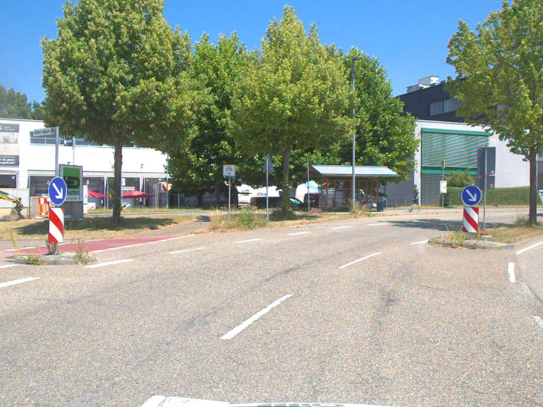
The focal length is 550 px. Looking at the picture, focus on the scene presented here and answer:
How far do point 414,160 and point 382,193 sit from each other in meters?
6.01

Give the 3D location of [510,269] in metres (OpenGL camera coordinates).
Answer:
(5.23, -1.37, -11.98)

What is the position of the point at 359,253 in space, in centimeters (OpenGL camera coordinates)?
(227, -124, -1414)

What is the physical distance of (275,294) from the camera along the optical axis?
337 inches

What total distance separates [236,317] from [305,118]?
17.3m

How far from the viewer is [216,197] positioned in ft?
120

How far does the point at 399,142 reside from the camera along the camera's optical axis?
37734 millimetres

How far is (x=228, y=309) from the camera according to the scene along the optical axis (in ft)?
24.2

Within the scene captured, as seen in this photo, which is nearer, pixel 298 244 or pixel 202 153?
pixel 298 244

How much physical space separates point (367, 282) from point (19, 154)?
53223mm

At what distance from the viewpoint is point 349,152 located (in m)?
38.0

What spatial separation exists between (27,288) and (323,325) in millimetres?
4840

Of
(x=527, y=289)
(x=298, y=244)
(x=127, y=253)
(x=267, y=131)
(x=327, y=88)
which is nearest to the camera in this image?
(x=527, y=289)

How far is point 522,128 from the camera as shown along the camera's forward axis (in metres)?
21.1

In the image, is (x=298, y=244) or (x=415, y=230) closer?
(x=298, y=244)

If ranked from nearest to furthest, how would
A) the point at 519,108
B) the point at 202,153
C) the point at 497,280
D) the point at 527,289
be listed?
the point at 527,289 < the point at 497,280 < the point at 519,108 < the point at 202,153

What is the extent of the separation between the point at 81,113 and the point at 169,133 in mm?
3743

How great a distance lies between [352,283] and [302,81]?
1485cm

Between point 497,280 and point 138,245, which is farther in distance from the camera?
point 138,245

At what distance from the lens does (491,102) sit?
23811 mm

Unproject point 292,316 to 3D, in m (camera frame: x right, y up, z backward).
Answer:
(0.27, -1.39, -7.05)

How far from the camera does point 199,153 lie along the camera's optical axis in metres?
34.0

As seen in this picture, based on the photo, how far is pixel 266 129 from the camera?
24.5 meters
